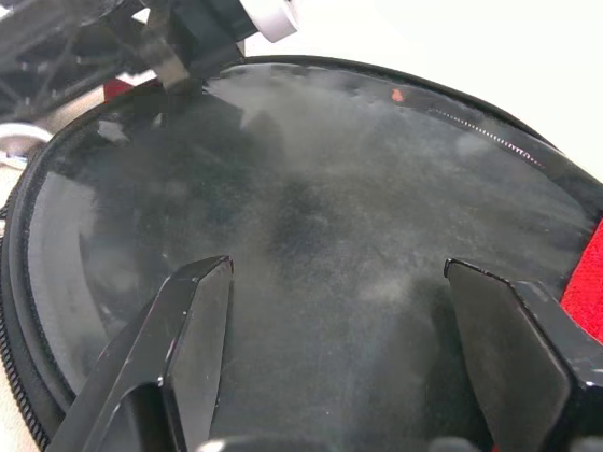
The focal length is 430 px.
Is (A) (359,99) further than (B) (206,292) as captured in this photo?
Yes

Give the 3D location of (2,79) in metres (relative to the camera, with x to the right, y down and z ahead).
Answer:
(-0.081, -0.040, 0.114)

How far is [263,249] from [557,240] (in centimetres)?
9.3

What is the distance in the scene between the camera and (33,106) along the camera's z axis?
4.73 inches

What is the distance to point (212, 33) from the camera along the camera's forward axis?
11.9cm

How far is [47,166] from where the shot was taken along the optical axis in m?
0.125

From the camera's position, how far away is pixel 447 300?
114 millimetres

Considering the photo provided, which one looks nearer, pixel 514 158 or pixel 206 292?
pixel 206 292

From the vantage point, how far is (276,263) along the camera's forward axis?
0.388ft

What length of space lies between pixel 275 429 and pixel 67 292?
58mm

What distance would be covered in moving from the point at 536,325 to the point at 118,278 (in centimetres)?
9.3

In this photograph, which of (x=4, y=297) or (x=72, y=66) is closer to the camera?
(x=4, y=297)

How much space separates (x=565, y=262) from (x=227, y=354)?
10.3 cm

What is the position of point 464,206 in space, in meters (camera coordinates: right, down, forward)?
(0.055, -0.007, 0.142)

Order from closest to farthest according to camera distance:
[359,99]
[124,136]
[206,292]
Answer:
[206,292] → [124,136] → [359,99]

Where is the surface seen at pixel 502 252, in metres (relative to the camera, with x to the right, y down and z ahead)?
(0.062, 0.008, 0.129)

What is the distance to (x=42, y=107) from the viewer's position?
0.397 feet

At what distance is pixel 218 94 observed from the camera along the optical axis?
166 mm

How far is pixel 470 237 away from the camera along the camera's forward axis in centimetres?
13.3

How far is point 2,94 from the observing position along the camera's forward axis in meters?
0.116

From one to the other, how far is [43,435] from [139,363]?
39 mm

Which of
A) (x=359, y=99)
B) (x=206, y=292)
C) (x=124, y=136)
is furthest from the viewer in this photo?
(x=359, y=99)

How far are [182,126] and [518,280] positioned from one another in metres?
0.120
